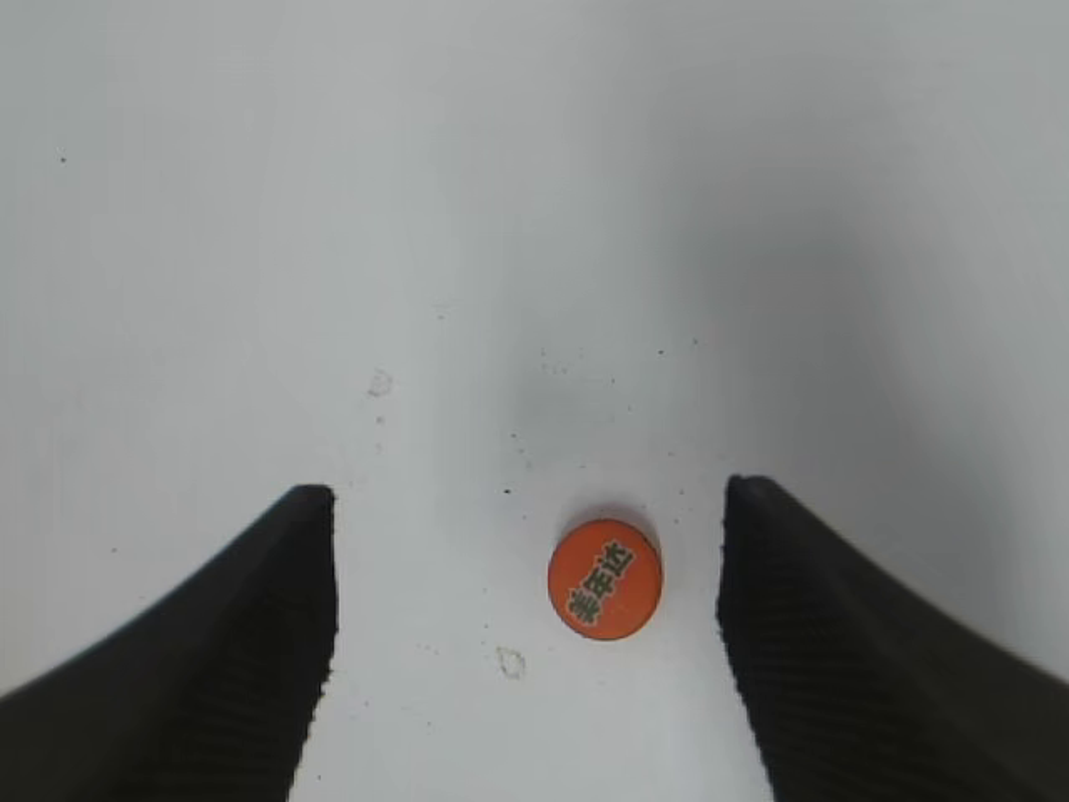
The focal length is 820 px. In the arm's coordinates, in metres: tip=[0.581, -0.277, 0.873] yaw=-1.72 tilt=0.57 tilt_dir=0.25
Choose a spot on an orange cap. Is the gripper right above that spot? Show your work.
Orange cap: pixel (603, 567)
Going straight down, the gripper lands at: (612, 500)
Gap right in the picture ≈ 0.000 m
Gap up in the picture ≈ -0.015 m
Picture right, in the arm's axes = (cos(yaw), sin(yaw)) = (cos(-1.72), sin(-1.72)) = (-0.149, -0.989)
Picture up, in the arm's axes = (-sin(yaw), cos(yaw)) = (0.989, -0.149)
Move = gap right × picture right + gap up × picture up = 0.000 × (-0.149, -0.989) + (-0.015) × (0.989, -0.149) = (-0.015, 0.002) m
Target = tip + move = (0.581, -0.277) + (-0.015, 0.002) = (0.566, -0.275) m
Length of the move = √((-0.015)² + 0.002²) = 0.015 m
Lined up (within 0.02 m)? 0.015 < 0.02, so yes
